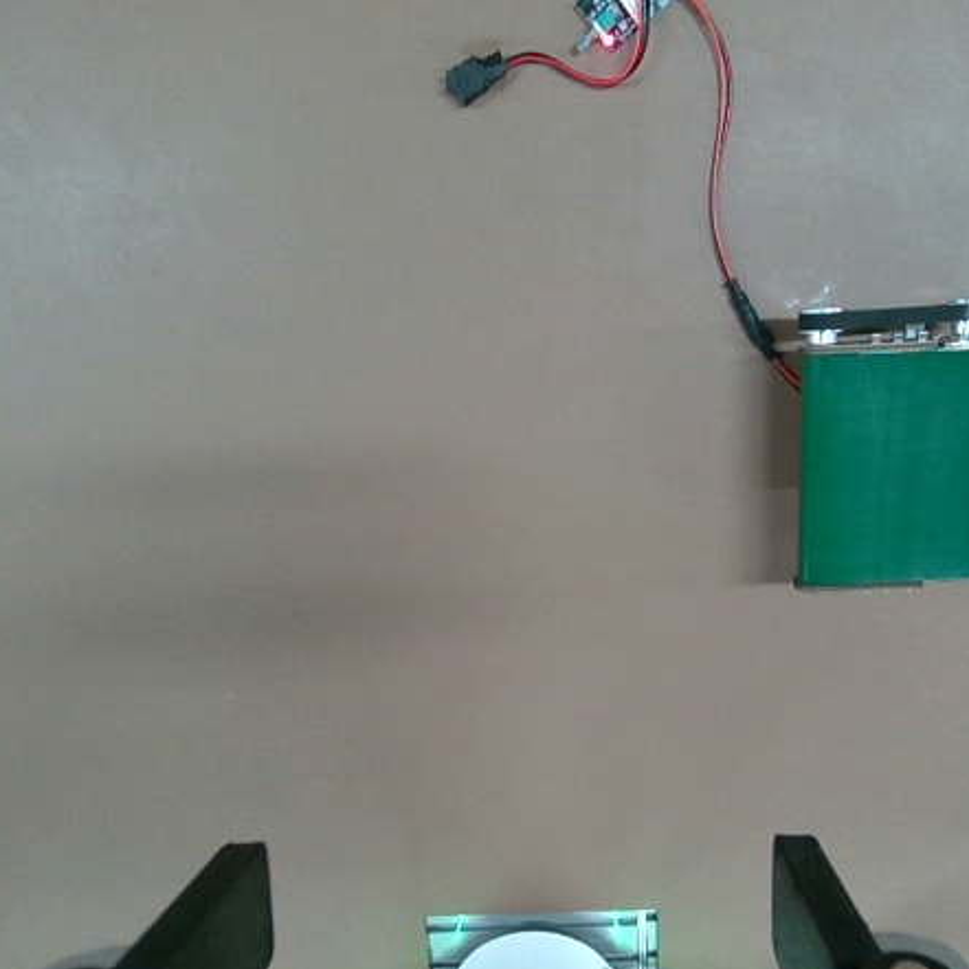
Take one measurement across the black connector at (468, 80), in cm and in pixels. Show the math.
Physical span ≈ 4.0 cm
Endpoints: (449, 93), (503, 57)
Span in the image = √((503 - 449)² + (93 - 57)²) = 65 px
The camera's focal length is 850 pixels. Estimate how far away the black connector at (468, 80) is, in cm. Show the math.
Distance from the camera = focal length × physical span / span in the image = 850 × 4.0 / 65 = 52.3 cm
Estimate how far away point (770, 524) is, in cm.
61.6
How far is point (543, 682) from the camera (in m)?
0.649
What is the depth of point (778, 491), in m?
0.609
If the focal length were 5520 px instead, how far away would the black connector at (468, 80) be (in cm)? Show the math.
Distance from the camera = focal length × physical span / span in the image = 5520 × 4.0 / 65 = 339.7 cm
